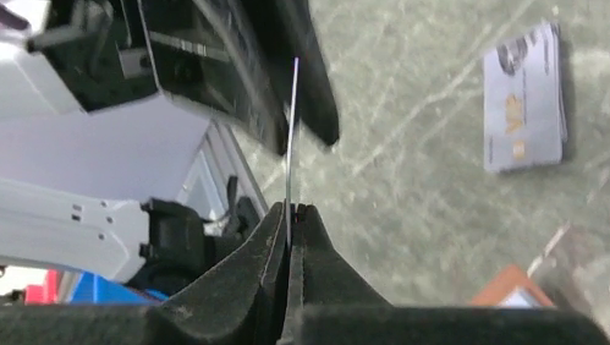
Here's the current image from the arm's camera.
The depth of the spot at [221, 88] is 19cm.
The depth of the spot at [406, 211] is 43cm.
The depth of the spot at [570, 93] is 33cm.
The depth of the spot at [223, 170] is 75cm.
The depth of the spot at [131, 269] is 49cm.
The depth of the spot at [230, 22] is 16cm.
